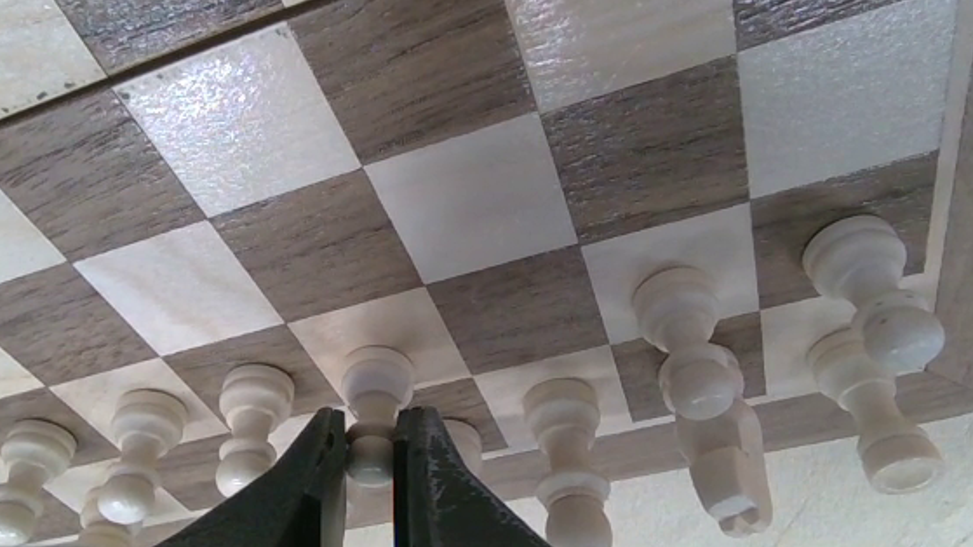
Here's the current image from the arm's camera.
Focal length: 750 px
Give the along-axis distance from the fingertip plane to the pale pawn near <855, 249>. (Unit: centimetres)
1.3
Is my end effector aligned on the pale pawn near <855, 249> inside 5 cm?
no
